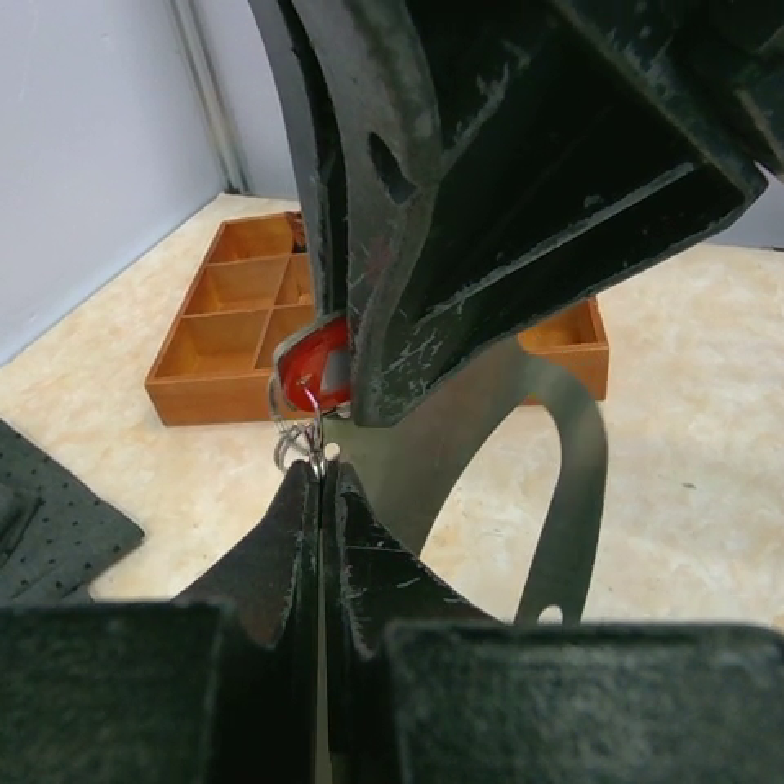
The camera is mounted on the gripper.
How far does the TCP still need to travel forward to reach the level of the tiny red-headed key at x=314, y=363? Answer in centimetres.
Answer: 0.5 cm.
